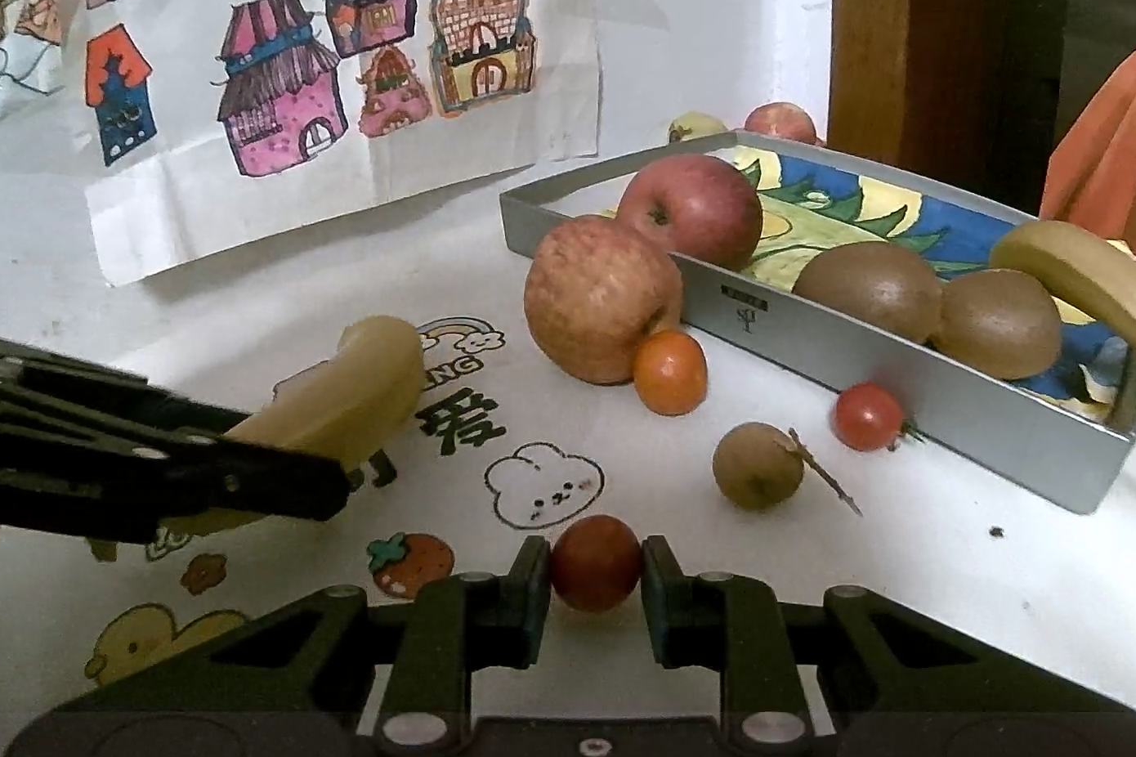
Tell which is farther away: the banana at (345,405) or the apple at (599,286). the apple
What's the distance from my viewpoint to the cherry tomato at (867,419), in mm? 205 millimetres
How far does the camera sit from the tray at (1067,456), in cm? 16.4 centimetres
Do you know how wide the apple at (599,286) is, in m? 0.054 metres
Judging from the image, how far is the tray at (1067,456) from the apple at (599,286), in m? 0.181 metres
